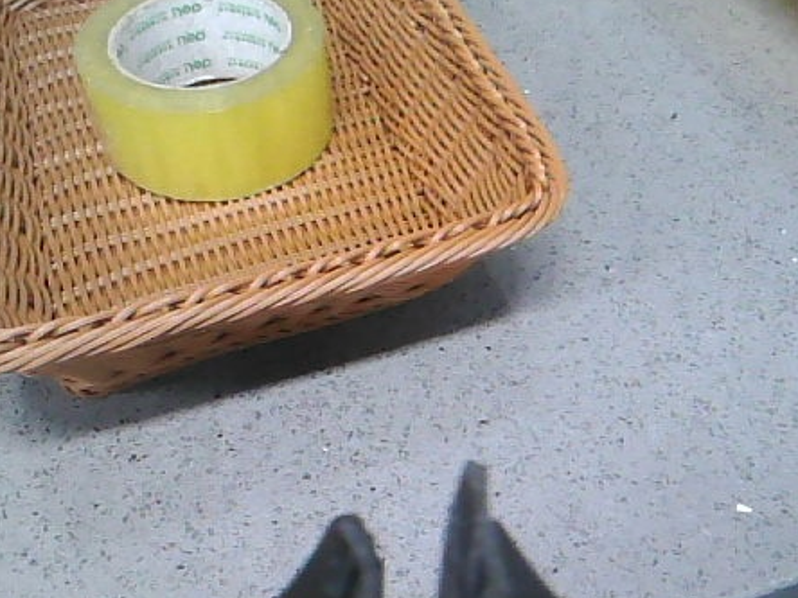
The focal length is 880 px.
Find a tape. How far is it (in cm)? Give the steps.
Pixel: (250, 131)
Opposite edges: (87, 94), (331, 94)
Span in the image = 331 - 87 = 244 px
Physical span ≈ 10.5 cm
Distance = focal length * physical span / span in the image = 880 * 10.5 / 244 = 37.9 cm
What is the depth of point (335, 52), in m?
0.472
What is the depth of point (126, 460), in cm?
33.9
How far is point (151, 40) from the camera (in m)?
0.415
